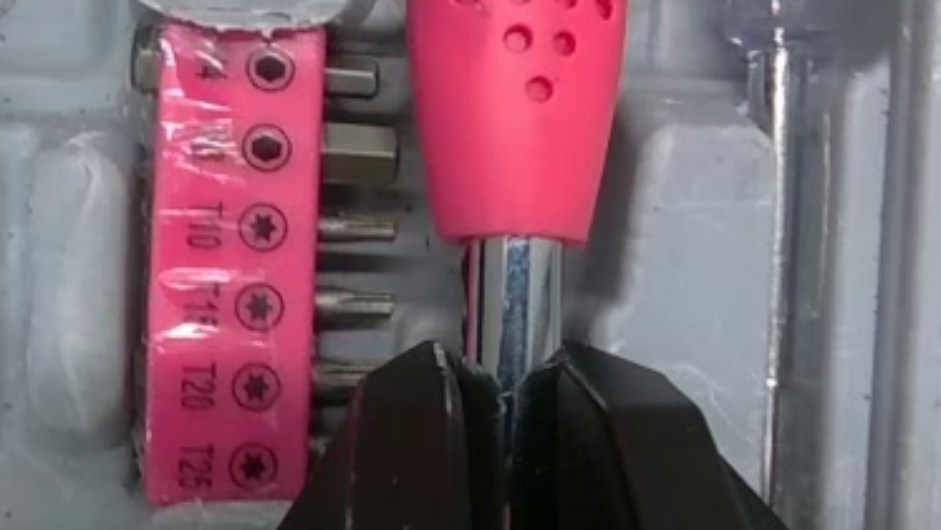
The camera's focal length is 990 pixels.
[request] Should someone behind the camera, looking the same way, grab the pink bit strip with their right or left hand to avoid reaching across their body?
[reply] left
[request] Which way must the camera pan, right or left, for the pink bit strip to leave the frame without ever passing the middle?
[reply] right
